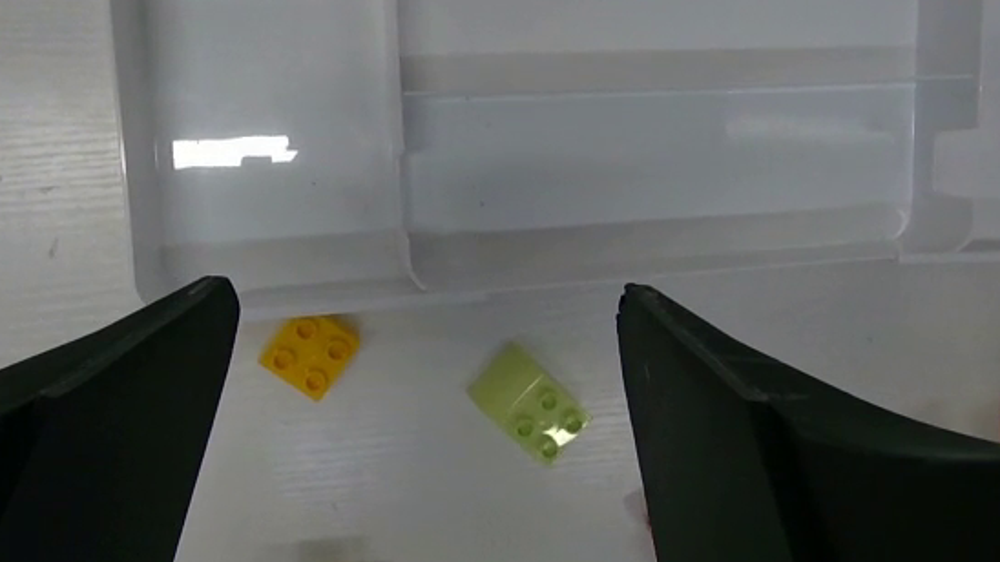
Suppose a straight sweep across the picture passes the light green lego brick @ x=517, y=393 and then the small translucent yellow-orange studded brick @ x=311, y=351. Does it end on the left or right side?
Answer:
Left
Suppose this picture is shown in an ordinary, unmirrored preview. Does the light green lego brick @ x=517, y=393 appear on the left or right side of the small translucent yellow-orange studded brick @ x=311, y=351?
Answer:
Right
